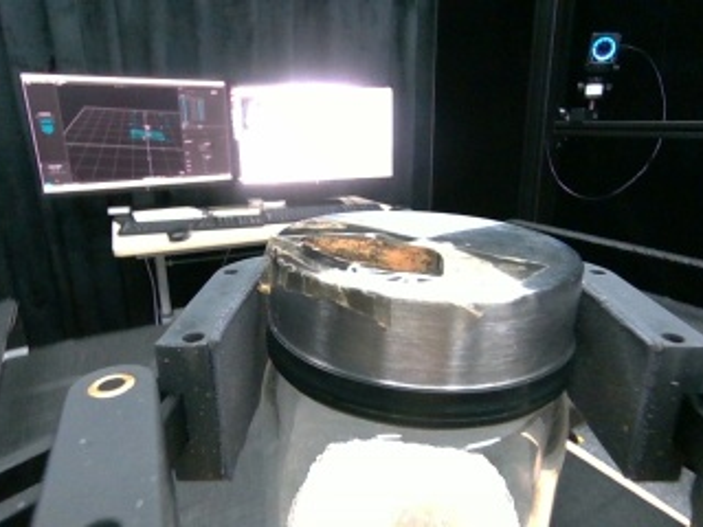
How far away does the jar near <420, 330> sit from the point where this was shot?
[A] 1 cm
[B] 15 cm
[C] 7 cm
[D] 3 cm
[C]
Give me the depth of the spot at pixel <161, 207>.
[A] 87 cm
[B] 191 cm
[C] 40 cm
[B]
What is the depth value of the spot at pixel <211, 29>?
[A] 104 cm
[B] 29 cm
[C] 55 cm
[D] 194 cm
[D]
Tell me if the spot at pixel <249, 58> is farther away than the spot at pixel <411, 424>.
[A] No
[B] Yes
[B]
The spot at pixel <671, 192> or the spot at pixel <407, 95>, which one's closer?
[A] the spot at pixel <407, 95>
[B] the spot at pixel <671, 192>
[B]
